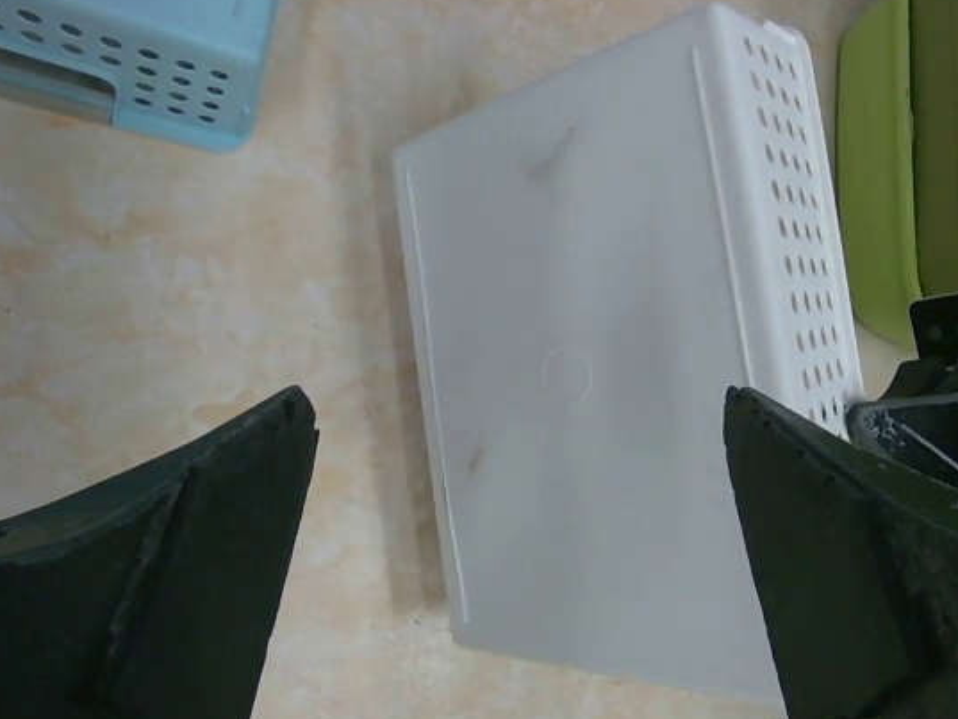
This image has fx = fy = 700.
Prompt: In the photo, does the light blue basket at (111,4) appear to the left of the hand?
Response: Yes.

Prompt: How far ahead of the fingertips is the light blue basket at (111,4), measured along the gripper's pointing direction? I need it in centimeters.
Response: 19 cm more.

